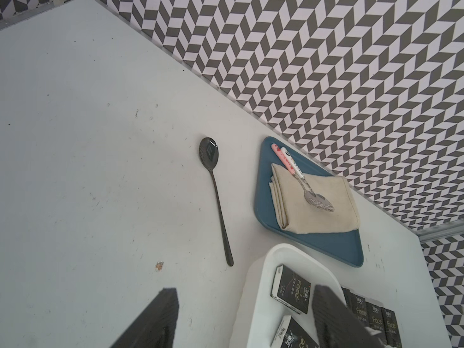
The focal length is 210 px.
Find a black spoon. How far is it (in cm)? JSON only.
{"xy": [208, 148], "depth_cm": 39.6}
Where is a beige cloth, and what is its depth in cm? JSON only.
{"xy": [300, 218], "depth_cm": 43.0}
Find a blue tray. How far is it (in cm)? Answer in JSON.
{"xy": [340, 246], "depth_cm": 48.8}
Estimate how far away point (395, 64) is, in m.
0.420
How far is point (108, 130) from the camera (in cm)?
32.5
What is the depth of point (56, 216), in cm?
24.7
